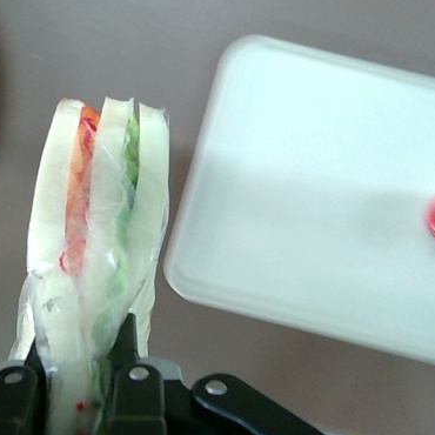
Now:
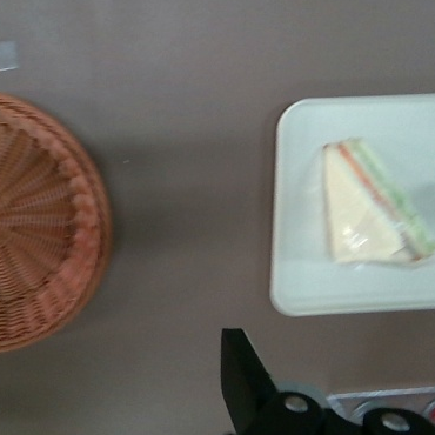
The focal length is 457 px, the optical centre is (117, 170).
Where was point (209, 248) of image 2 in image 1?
hidden
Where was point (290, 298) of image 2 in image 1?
[187, 277]
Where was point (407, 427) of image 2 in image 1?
on the gripper
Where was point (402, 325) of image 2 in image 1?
[311, 349]
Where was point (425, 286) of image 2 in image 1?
[350, 312]
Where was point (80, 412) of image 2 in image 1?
out of view
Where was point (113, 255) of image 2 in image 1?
out of view
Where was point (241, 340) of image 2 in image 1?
on the gripper
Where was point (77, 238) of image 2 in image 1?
out of view
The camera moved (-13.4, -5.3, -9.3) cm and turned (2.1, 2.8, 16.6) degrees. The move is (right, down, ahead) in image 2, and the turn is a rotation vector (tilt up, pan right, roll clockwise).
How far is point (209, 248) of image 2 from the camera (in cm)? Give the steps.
Same point in image 1: hidden, so can't triangulate
Depth ≈ 55.2 cm
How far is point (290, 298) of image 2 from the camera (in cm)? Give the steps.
Same point in image 1: (187, 277)
Lens distortion: small
Corrected for the turn = (187, 277) rotated by (-2.1, -2.8, -16.6) degrees = (195, 272)
Disparity in x = 195 - 290 = -95 px
Pixels from centre = 195 - 117 = 78 px
Depth = (focal length · move right - pixels from centre · move ahead) / disparity = (457 · (-13.4) - 78 · (-9.3)) / (-95) = (-6123.8 - (-725.4)) / (-95) = -5398.4 / (-95) = 56.8 cm
